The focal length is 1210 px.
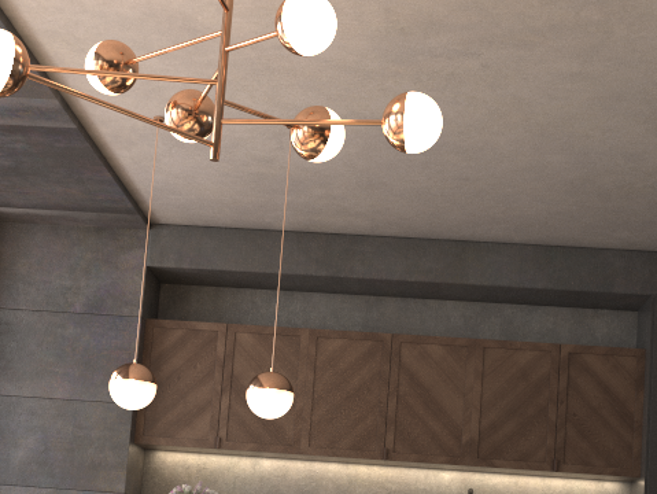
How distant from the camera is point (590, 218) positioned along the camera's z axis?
7566 mm

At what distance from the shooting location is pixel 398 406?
8.08m

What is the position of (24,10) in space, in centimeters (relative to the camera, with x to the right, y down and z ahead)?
(-131, -100, 540)

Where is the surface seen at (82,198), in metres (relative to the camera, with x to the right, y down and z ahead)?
(-1.55, -0.30, 7.79)

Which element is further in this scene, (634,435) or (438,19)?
(634,435)

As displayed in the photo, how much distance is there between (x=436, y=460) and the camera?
7.96m

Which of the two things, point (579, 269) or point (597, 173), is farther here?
point (579, 269)

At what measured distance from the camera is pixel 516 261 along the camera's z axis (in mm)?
8153

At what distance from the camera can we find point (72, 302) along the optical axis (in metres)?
8.26

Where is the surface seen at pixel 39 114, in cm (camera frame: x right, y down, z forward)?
(-150, -67, 643)

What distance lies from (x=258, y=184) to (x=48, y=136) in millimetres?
1309

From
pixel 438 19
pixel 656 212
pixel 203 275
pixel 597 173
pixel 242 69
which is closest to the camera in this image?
pixel 438 19

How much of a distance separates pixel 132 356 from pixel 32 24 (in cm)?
312

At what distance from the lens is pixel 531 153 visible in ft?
21.5

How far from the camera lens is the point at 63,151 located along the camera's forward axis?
274 inches

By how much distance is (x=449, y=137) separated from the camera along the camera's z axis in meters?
6.45

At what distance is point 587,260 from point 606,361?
2.26 feet

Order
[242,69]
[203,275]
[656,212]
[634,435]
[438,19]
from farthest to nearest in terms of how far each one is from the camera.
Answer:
[203,275], [634,435], [656,212], [242,69], [438,19]

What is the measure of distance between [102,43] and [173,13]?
3.05ft

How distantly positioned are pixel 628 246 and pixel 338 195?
6.65 feet

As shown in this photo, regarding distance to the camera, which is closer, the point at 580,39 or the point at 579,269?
the point at 580,39

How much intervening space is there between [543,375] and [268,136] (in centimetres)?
270

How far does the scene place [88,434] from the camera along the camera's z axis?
8012 millimetres
